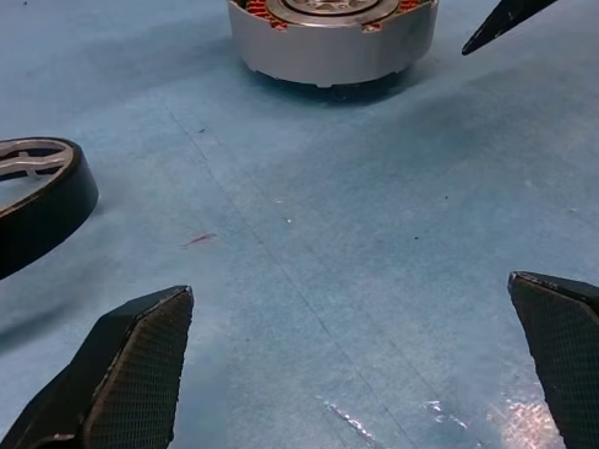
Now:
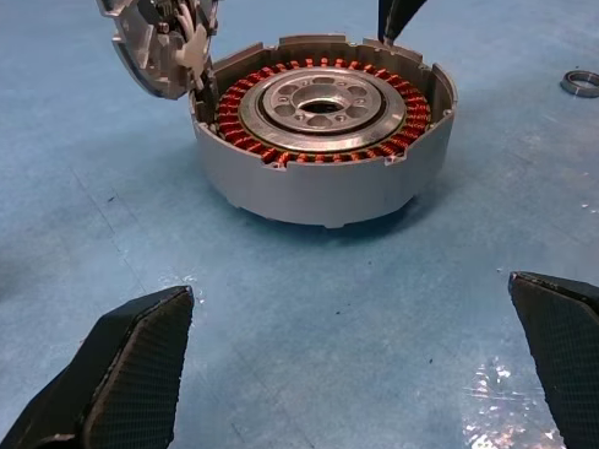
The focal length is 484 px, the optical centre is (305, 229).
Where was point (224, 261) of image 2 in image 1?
[308, 188]
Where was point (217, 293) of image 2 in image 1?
[303, 214]
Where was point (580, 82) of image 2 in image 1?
out of view
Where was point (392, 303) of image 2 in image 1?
[466, 232]
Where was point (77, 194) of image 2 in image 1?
[171, 125]
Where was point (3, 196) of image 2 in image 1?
[104, 124]
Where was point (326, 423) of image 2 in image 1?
[405, 326]
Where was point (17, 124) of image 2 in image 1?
[112, 63]
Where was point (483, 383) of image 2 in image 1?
hidden
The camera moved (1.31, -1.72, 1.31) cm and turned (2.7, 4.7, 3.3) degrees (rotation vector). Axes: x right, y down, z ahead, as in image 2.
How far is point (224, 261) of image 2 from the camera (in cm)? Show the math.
In image 1: (308, 188)
Lens distortion: small
With the camera's turn undone = (308, 188) rotated by (-2.7, -4.7, -3.3) degrees = (267, 212)
Parallax in y = 212 − 261 = -49 px
Pixels from centre = 212 − 229 = -17 px
Depth = (focal length × move down − pixels from centre × move ahead) ÷ parallax = (484 × (-1.72) − (-17) × 1.31) ÷ (-49) = (-832.48 − (-22.27)) ÷ (-49) = -810.21 ÷ (-49) = 16.5 cm
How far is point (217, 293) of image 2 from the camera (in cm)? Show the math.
In image 1: (303, 214)
Lens distortion: small
With the camera's turn undone = (303, 214) rotated by (-2.7, -4.7, -3.3) degrees = (263, 238)
Parallax in y = 238 − 293 = -55 px
Pixels from centre = 238 − 229 = 9 px
Depth = (focal length × move down − pixels from centre × move ahead) ÷ parallax = (484 × (-1.72) − 9 × 1.31) ÷ (-55) = (-832.48 − 11.79) ÷ (-55) = -844.27 ÷ (-55) = 15.4 cm
